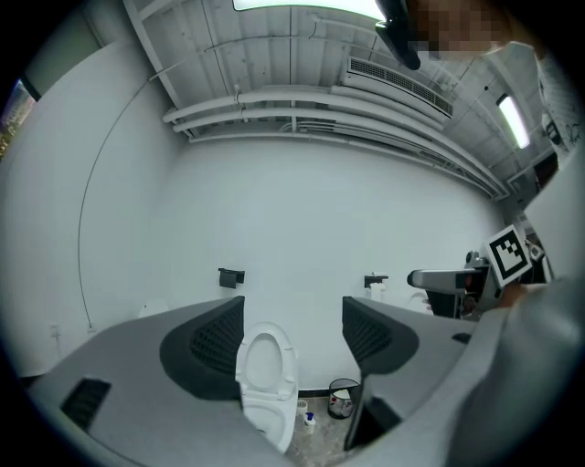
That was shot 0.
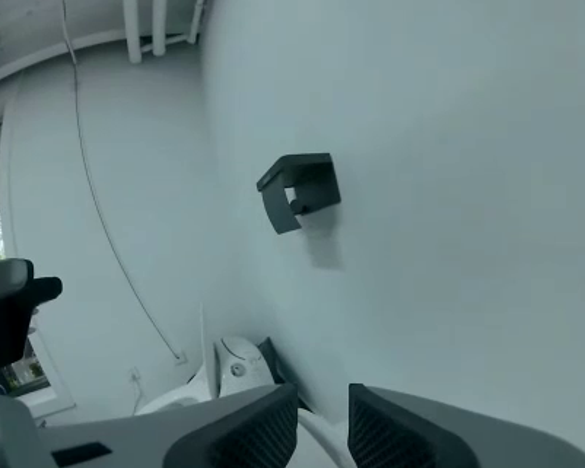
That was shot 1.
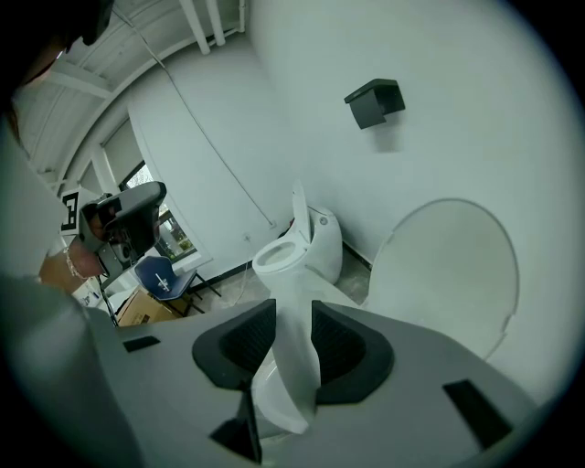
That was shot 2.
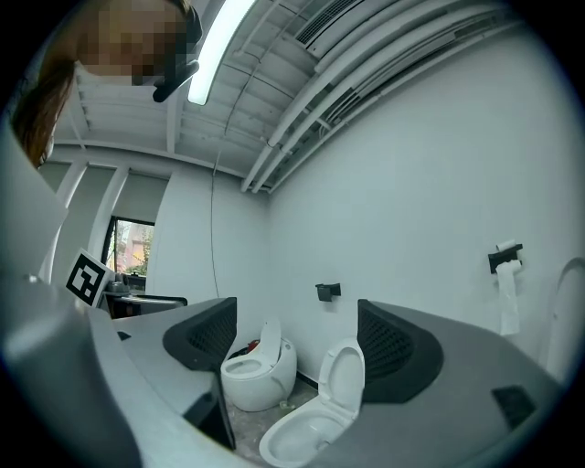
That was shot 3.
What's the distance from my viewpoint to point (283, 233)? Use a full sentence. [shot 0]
The camera depth at point (283, 233) is 110.2 centimeters.
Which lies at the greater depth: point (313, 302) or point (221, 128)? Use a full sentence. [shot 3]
Given point (313, 302) and point (221, 128), the farther one from the lens is point (221, 128).
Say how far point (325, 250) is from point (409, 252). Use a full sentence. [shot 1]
The actual distance between point (325, 250) and point (409, 252) is close to 22.8 centimeters.
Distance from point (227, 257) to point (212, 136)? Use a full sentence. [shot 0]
Point (227, 257) lies at a distance from point (212, 136) of about 143.7 centimeters.
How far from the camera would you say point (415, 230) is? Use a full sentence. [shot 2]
From where the picture was taken, point (415, 230) is about 21.6 centimeters away.
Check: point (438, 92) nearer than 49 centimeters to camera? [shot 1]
yes
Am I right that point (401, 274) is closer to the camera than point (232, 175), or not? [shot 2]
yes
